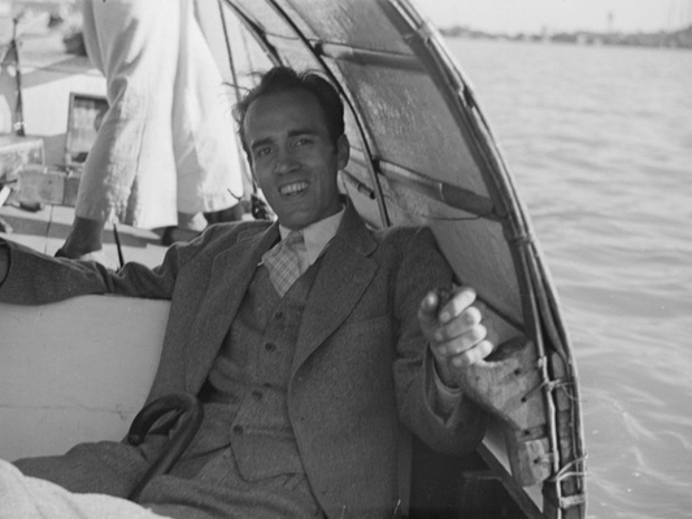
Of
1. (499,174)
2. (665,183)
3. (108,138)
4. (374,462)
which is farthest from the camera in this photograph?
(665,183)

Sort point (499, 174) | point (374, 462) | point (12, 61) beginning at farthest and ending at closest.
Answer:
point (12, 61)
point (374, 462)
point (499, 174)

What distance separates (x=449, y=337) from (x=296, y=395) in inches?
24.2

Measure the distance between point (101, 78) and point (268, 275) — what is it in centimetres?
572

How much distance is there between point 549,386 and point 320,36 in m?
1.64

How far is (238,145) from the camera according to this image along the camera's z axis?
23.1ft

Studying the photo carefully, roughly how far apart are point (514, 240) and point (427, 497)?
1.02 m

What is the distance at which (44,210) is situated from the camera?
23.0 ft

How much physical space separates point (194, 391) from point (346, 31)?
1056mm

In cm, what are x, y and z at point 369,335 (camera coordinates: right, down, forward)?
(6, 18, 253)

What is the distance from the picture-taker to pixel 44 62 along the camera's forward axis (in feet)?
25.8

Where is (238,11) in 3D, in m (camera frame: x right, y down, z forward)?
(-0.46, -1.06, 4.47)

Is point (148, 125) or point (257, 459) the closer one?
point (257, 459)

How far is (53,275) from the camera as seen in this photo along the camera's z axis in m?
2.86

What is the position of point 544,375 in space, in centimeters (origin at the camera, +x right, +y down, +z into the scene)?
(40, 24, 214)

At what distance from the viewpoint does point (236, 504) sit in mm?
2381

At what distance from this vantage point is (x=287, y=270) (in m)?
2.71

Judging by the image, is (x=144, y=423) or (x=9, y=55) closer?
(x=144, y=423)

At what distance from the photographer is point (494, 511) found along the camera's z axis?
2641 mm

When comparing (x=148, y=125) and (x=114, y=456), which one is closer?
(x=114, y=456)

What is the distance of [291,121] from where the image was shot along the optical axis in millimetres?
2733

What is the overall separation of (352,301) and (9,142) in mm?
5219

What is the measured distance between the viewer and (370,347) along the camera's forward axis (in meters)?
2.52
